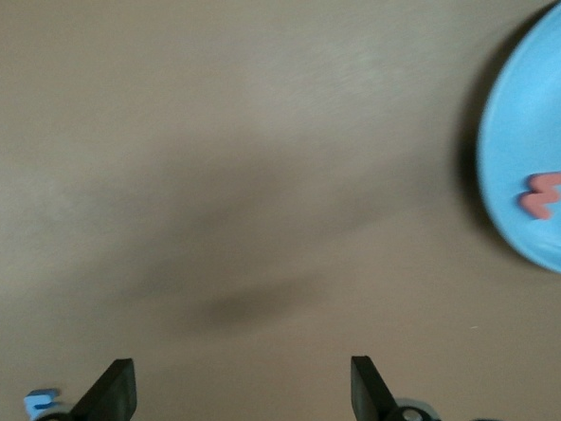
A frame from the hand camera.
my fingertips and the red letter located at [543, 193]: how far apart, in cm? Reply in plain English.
The fingertips are 24.2 cm from the red letter located at [543, 193].
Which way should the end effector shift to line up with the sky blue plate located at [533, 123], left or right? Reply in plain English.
Easy: right.
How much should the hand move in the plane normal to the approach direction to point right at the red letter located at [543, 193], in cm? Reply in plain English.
The alignment correction needed for the red letter located at [543, 193] in gripper coordinates is 20.7 cm right and 7.3 cm up.
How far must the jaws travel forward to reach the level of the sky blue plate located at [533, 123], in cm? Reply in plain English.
The sky blue plate located at [533, 123]: 10.0 cm.
